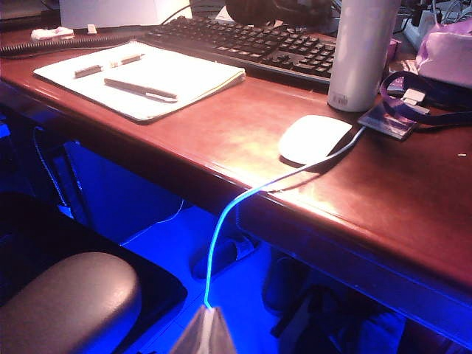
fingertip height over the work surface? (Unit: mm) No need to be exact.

118

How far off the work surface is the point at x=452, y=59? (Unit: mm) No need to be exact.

55

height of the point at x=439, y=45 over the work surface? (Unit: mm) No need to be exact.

71

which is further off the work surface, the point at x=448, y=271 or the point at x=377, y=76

point at x=377, y=76

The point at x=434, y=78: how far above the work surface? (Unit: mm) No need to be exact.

26

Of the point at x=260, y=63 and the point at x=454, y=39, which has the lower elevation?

point at x=260, y=63

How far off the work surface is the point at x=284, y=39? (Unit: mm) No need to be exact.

36

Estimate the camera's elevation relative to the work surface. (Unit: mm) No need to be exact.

205

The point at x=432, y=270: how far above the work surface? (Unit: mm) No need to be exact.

0

